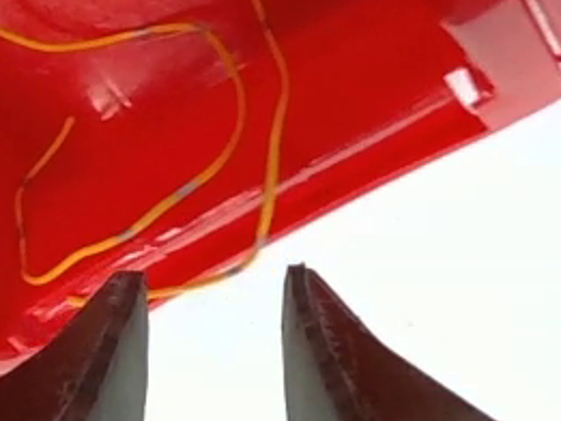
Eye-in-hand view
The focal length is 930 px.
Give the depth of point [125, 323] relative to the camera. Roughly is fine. 5 in
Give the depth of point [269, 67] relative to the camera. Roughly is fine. 7 in
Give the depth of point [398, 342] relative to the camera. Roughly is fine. 9 in
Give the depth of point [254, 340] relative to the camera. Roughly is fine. 9 in
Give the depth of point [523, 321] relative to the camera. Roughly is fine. 9 in
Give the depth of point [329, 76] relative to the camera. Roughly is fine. 7 in
